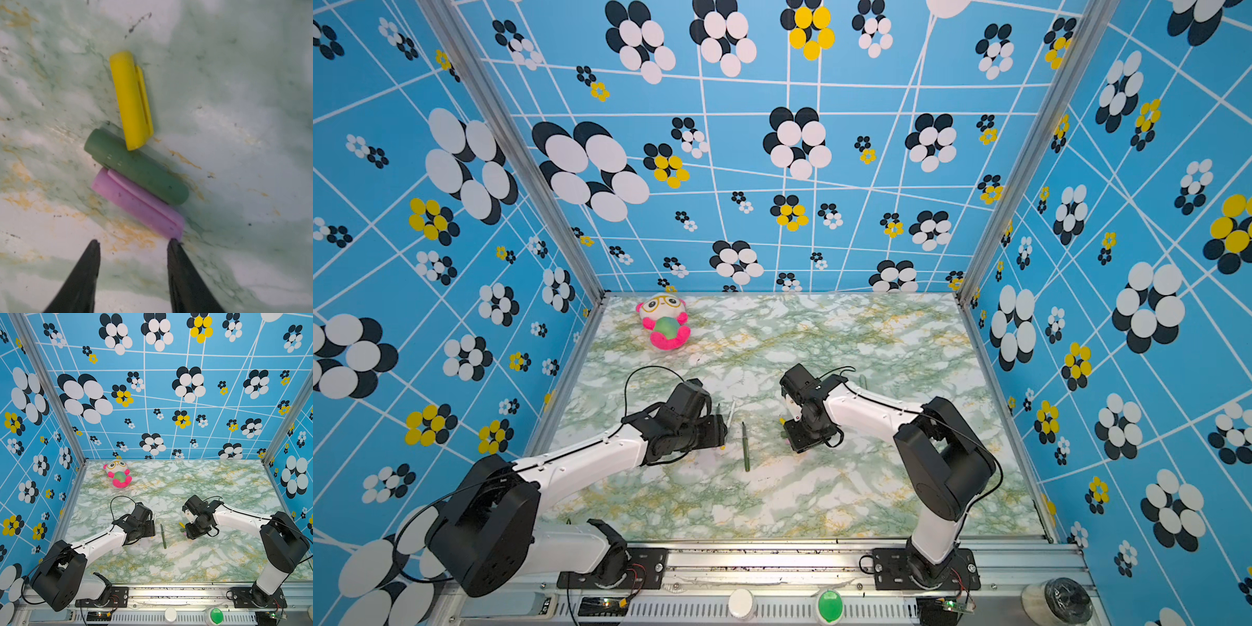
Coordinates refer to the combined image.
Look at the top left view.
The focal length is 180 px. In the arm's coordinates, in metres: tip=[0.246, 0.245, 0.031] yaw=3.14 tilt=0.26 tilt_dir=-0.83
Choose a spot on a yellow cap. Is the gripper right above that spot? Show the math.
Yellow cap: pixel (132, 100)
Going straight down, the gripper lands at: (136, 221)
Error right in the picture ≈ 0.000 m
Error up in the picture ≈ 0.070 m
Picture right, in the arm's axes = (cos(yaw), sin(yaw)) = (cos(3.14), sin(3.14)) = (-1.000, 0.002)
Picture up, in the arm's axes = (-sin(yaw), cos(yaw)) = (-0.002, -1.000)
Move = error right · picture right + error up · picture up = 0.000 · (-1.000, 0.002) + 0.070 · (-0.002, -1.000) = (0.000, -0.070) m
Target = tip + move = (0.246, 0.245) + (0.000, -0.070) = (0.246, 0.175) m
Length of the move = √(0.000² + (-0.070)²) = 0.070 m
Lined up (within 0.02 m)? 0.070 ≥ 0.02, so no
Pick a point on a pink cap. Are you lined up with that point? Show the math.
Pink cap: pixel (137, 205)
Going straight down, the gripper lands at: (136, 221)
Error right in the picture ≈ 0.002 m
Error up in the picture ≈ 0.018 m
Picture right, in the arm's axes = (cos(yaw), sin(yaw)) = (cos(3.14), sin(3.14)) = (-1.000, 0.002)
Picture up, in the arm's axes = (-sin(yaw), cos(yaw)) = (-0.002, -1.000)
Move = error right · picture right + error up · picture up = 0.002 · (-1.000, 0.002) + 0.018 · (-0.002, -1.000) = (-0.002, -0.018) m
Target = tip + move = (0.246, 0.245) + (-0.002, -0.018) = (0.244, 0.227) m
Length of the move = √((-0.002)² + (-0.018)²) = 0.018 m
Lined up (within 0.02 m)? 0.018 < 0.02, so yes
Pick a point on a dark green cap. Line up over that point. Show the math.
Dark green cap: pixel (135, 168)
Going straight down, the gripper lands at: (136, 221)
Error right in the picture ≈ 0.001 m
Error up in the picture ≈ 0.039 m
Picture right, in the arm's axes = (cos(yaw), sin(yaw)) = (cos(3.14), sin(3.14)) = (-1.000, 0.002)
Picture up, in the arm's axes = (-sin(yaw), cos(yaw)) = (-0.002, -1.000)
Move = error right · picture right + error up · picture up = 0.001 · (-1.000, 0.002) + 0.039 · (-0.002, -1.000) = (-0.001, -0.039) m
Target = tip + move = (0.246, 0.245) + (-0.001, -0.039) = (0.245, 0.206) m
Length of the move = √((-0.001)² + (-0.039)²) = 0.039 m
Lined up already (within 0.02 m)? 0.039 ≥ 0.02, so no
